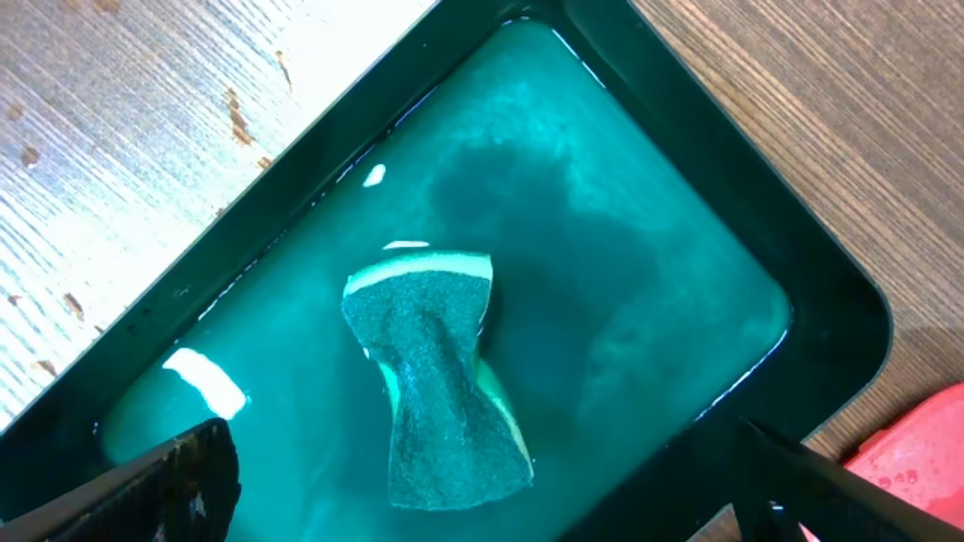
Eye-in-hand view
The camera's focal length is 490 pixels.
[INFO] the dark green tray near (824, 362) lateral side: right
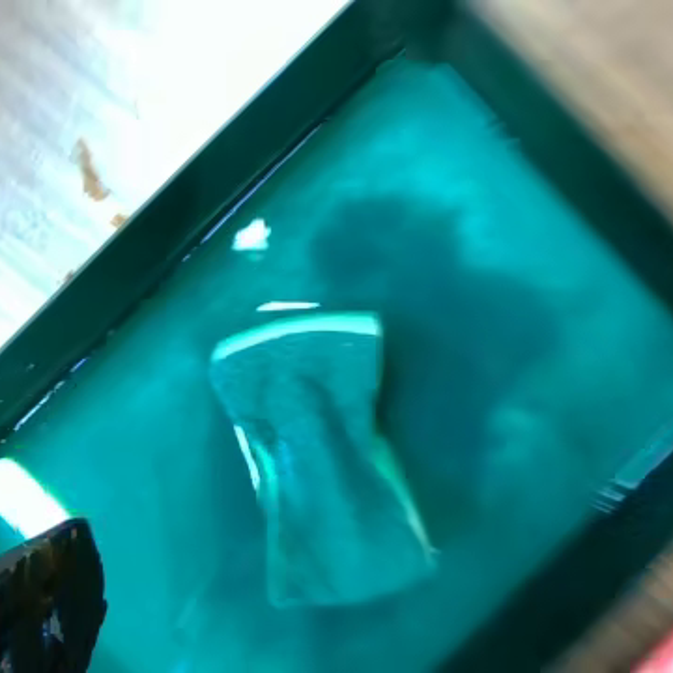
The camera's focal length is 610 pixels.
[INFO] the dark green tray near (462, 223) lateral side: right
